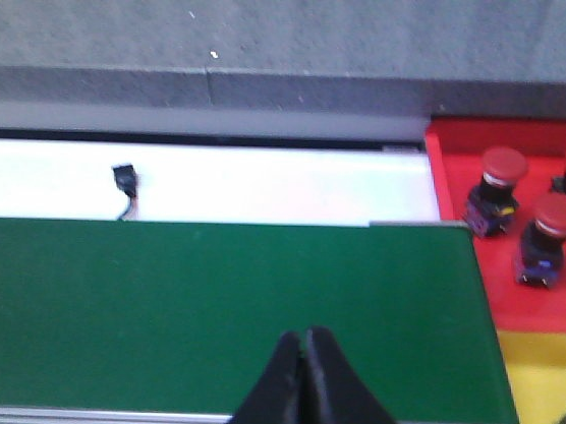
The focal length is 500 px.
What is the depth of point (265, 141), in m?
0.569
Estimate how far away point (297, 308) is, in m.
0.339
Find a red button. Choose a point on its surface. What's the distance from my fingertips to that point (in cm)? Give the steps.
Where the fingertips would meet: pixel (313, 369), depth ≈ 11.7 cm
Red button: pixel (504, 163), depth ≈ 41.8 cm
Ahead = object depth − fingertip depth = 41.8 − 11.7 = 30.1 cm
Right of the fingertips ≈ 16.6 cm
Down from the fingertips ≈ -8.9 cm
Straight-line distance = √(ahead² + right² + down²) = √(30.1² + 16.6² + (-8.9)²) = 35.5 cm
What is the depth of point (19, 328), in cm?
33.1
